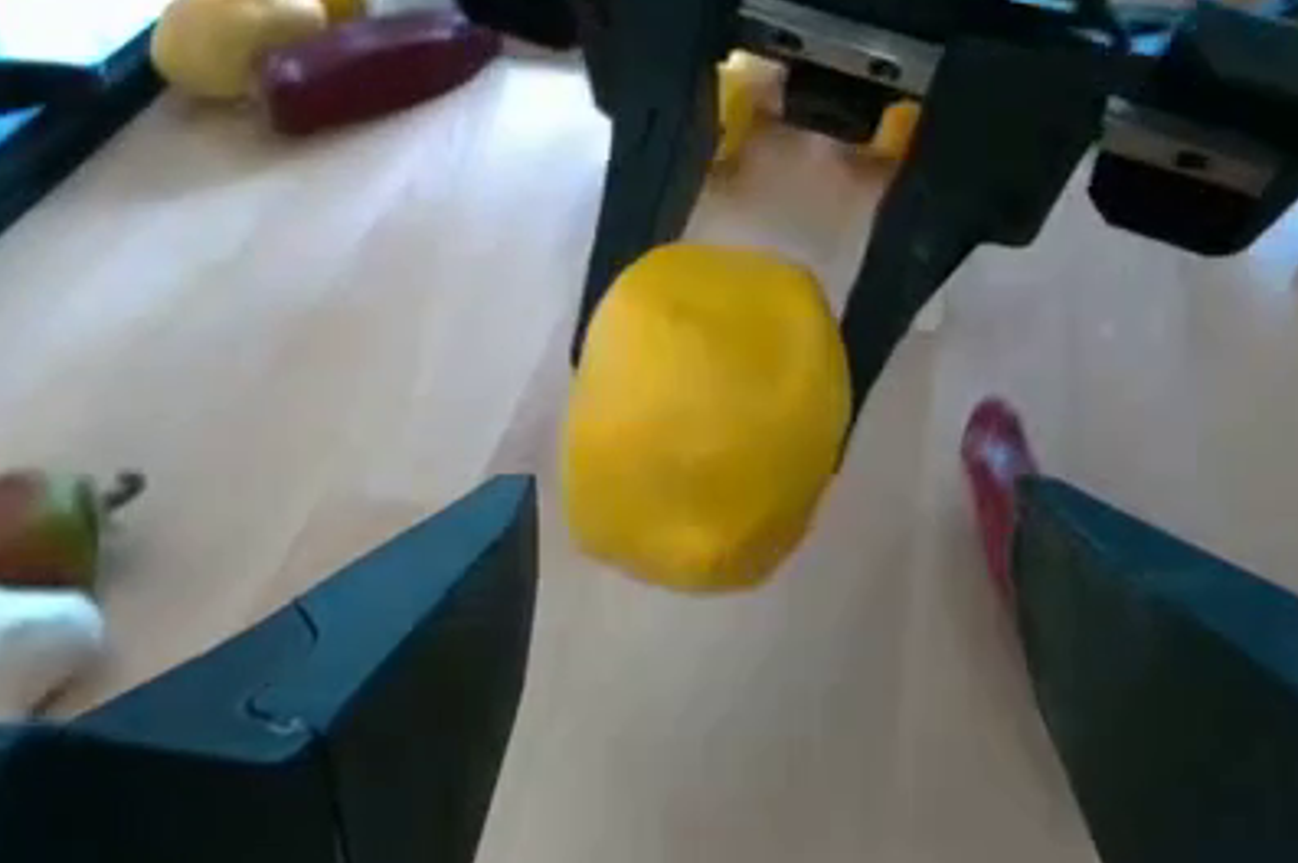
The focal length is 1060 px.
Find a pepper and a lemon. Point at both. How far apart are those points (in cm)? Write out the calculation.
Pepper: at (8, 531), depth ≈ 29.3 cm
Lemon: at (707, 416), depth ≈ 16.6 cm
Difference in the image plane ≈ 19.6 cm
Depth difference = 29.3 - 16.6 = 12.7 cm
Straight-line distance = sqrt(difference in the image plane^2 + depth difference^2) = sqrt(19.6^2 + 12.7^2) = 23.4 cm
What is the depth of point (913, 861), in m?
0.263
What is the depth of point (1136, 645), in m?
0.081
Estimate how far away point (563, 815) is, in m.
0.270
